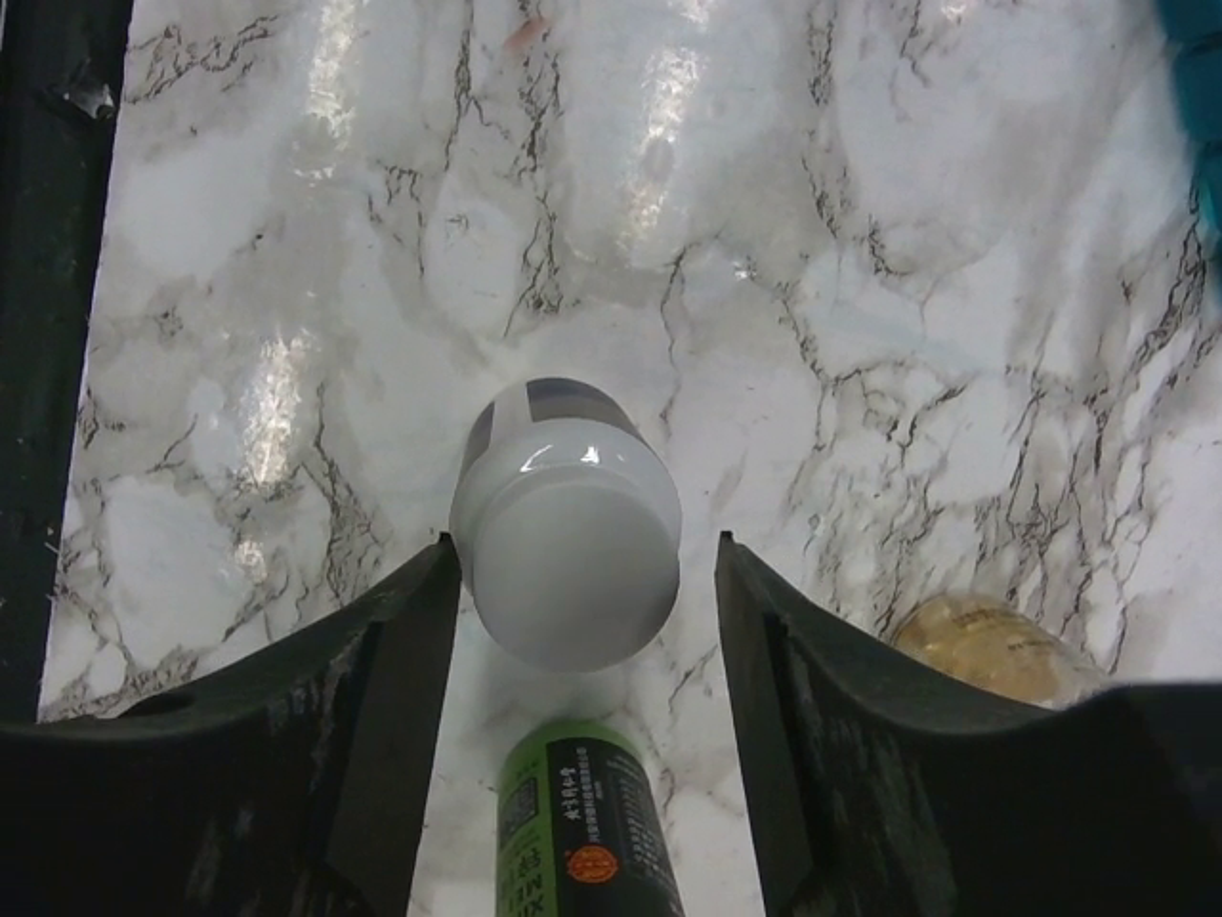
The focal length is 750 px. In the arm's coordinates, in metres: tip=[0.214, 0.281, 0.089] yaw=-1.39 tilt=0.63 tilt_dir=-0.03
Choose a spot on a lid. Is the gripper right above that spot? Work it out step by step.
Lid: pixel (575, 583)
Going straight down, the gripper lands at: (585, 561)
Offset right in the image ≈ -0.004 m
Offset up in the image ≈ 0.001 m
Image right, in the arm's axes = (cos(yaw), sin(yaw)) = (cos(-1.39), sin(-1.39)) = (0.180, -0.984)
Image up, in the arm's axes = (-sin(yaw), cos(yaw)) = (0.984, 0.180)
Move = offset right × image right + offset up × image up = -0.004 × (0.180, -0.984) + 0.001 × (0.984, 0.180) = (0.000, 0.004) m
New position = tip + move = (0.214, 0.281) + (0.000, 0.004) = (0.214, 0.285) m
Distance to move = √(0.000² + 0.004²) = 0.004 m
Lined up (within 0.02 m)? 0.004 < 0.02, so yes
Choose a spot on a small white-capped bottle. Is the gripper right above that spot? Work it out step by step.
Small white-capped bottle: pixel (566, 520)
Going straight down, the gripper lands at: (585, 561)
Offset right in the image ≈ -0.005 m
Offset up in the image ≈ 0.012 m
Image right, in the arm's axes = (cos(yaw), sin(yaw)) = (cos(-1.39), sin(-1.39)) = (0.180, -0.984)
Image up, in the arm's axes = (-sin(yaw), cos(yaw)) = (0.984, 0.180)
Move = offset right × image right + offset up × image up = -0.005 × (0.180, -0.984) + 0.012 × (0.984, 0.180) = (0.011, 0.007) m
New position = tip + move = (0.214, 0.281) + (0.011, 0.007) = (0.225, 0.288) m
Distance to move = √(0.011² + 0.007²) = 0.013 m
Lined up (within 0.02 m)? 0.013 < 0.02, so yes
